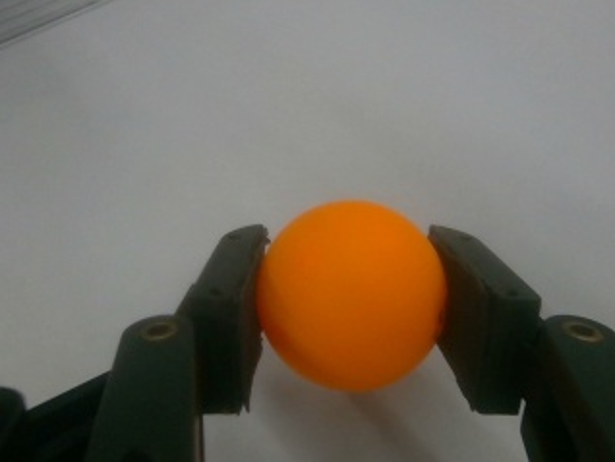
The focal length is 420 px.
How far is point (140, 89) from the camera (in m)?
0.188
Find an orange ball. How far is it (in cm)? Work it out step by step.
Location: (351, 294)
Edges: (285, 229), (419, 363)
Apparent size = sqrt((419 - 285)^2 + (363 - 229)^2) = 190 px
Physical size: about 3.5 cm
Depth = focal length * physical size / apparent size = 420 * 3.5 / 190 = 7.7 cm
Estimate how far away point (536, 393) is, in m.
0.067
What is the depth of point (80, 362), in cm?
12.6
